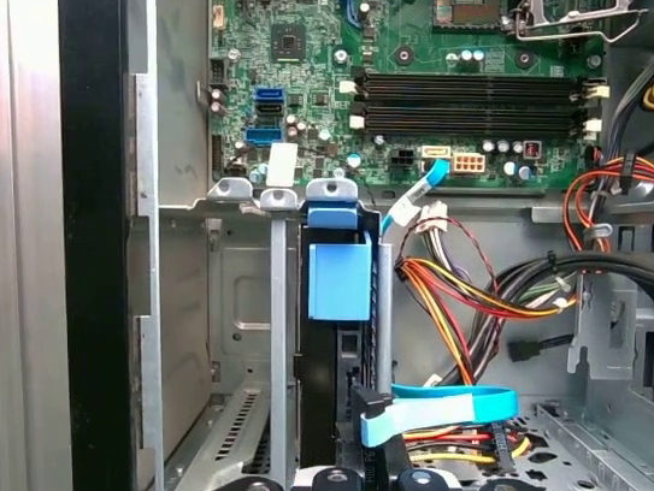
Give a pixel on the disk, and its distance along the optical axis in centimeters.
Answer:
[337, 283], 16.3 centimeters

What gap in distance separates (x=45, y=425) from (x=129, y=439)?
23.6cm

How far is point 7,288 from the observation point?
1.076ft

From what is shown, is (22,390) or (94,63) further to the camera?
(22,390)

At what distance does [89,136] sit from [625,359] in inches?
11.18

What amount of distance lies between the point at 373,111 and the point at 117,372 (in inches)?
8.41

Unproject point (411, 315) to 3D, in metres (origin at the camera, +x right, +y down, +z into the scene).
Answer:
(0.056, 0.047, 0.316)

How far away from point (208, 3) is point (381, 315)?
23.9cm

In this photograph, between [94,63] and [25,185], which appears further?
[25,185]

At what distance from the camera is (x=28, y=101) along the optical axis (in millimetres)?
323

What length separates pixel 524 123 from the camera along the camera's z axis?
294 mm

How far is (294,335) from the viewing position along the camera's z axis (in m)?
0.173

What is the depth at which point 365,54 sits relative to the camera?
30.0 cm

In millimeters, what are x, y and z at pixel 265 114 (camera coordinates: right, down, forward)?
(-38, -80, 296)

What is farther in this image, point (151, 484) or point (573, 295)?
point (573, 295)

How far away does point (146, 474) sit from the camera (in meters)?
0.156

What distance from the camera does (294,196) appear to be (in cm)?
16.1

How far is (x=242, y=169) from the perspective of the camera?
0.297 meters

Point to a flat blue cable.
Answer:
(440, 407)
